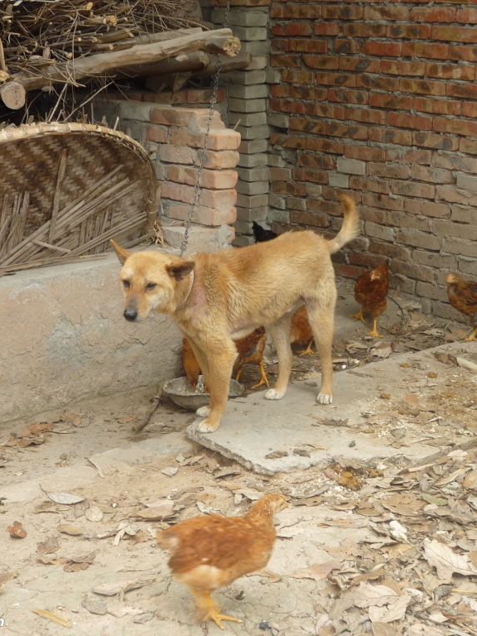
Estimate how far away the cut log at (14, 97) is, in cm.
485.9
